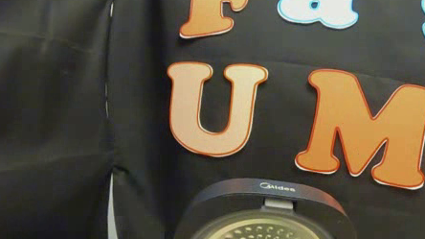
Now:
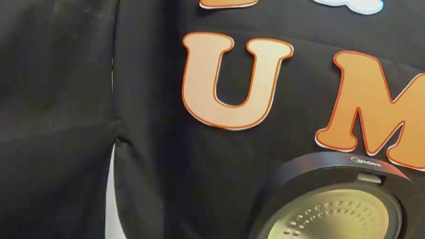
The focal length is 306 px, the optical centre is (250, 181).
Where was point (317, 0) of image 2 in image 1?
[290, 19]
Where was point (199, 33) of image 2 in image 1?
[181, 63]
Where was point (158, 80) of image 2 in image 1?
[150, 110]
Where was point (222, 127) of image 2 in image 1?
[207, 154]
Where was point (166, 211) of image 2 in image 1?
[165, 236]
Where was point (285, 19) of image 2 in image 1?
[261, 42]
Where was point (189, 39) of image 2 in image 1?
[172, 70]
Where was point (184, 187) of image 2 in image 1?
[178, 212]
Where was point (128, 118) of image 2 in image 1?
[124, 148]
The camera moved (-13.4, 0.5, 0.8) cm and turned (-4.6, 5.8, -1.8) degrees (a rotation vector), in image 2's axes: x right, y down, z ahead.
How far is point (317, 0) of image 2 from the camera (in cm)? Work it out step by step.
Match in image 1: (290, 19)
Lens distortion: too large to triangulate
Depth ≈ 72.4 cm
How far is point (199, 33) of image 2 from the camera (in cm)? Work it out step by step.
Match in image 1: (181, 63)
Lens distortion: too large to triangulate
Depth ≈ 80.7 cm
